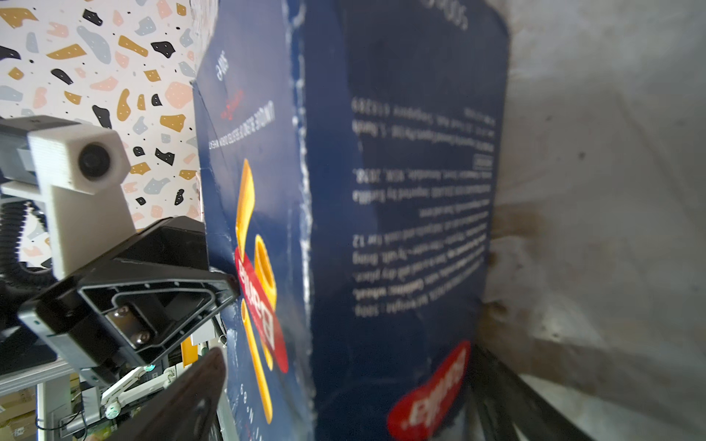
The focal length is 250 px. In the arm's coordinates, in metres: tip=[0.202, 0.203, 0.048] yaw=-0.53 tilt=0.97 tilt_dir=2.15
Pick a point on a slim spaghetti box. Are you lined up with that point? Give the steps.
Slim spaghetti box: at (349, 97)
Where the gripper would land, going straight down: (412, 328)
Error right in the image: about 0.032 m, ignoring height (the point only appears left of the landing spot because of the viewpoint)
Error up in the image: about 0.076 m
Image right, in the arm's axes = (cos(yaw), sin(yaw)) = (cos(-0.53), sin(-0.53)) = (0.863, -0.506)
Image up, in the arm's axes = (-sin(yaw), cos(yaw)) = (0.506, 0.863)
Move = error right * image right + error up * image up = 0.032 * (0.863, -0.506) + 0.076 * (0.506, 0.863) = (0.066, 0.049) m
Target = tip + move = (0.202, 0.203) + (0.066, 0.049) = (0.268, 0.252) m
Distance to move = sqrt(0.066^2 + 0.049^2) = 0.082 m
Lined up (within 0.02 m)? 0.082 >= 0.02, so no
